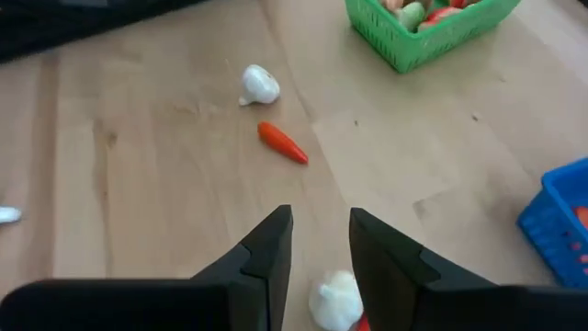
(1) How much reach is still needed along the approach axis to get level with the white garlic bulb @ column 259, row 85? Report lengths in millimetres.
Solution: About 172 mm along the axis.
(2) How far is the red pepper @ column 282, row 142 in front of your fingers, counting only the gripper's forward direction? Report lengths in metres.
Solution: The red pepper @ column 282, row 142: 0.146 m.
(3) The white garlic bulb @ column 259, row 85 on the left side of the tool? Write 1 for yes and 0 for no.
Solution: 1
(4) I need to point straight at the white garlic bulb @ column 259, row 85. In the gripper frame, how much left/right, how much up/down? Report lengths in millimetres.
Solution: Move the gripper 42 mm to the left and 31 mm up.
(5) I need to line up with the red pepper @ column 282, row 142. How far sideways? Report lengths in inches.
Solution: Looks like 0.8 in to the left.
